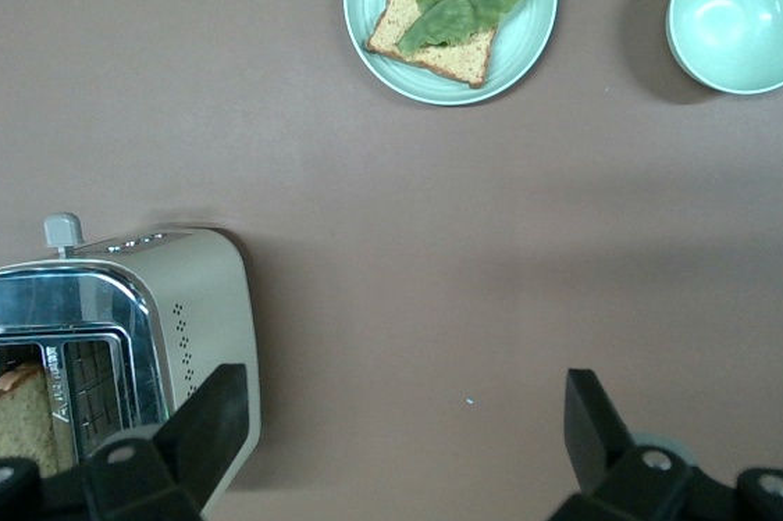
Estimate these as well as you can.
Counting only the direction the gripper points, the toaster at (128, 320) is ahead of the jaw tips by 21.4 cm.
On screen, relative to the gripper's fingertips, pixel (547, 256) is higher.
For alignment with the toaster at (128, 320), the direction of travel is left.
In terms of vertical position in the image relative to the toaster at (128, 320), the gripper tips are further down.
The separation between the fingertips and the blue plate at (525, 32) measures 41.9 cm.
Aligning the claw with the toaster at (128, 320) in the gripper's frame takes 21.3 cm left and 4.6 cm down.
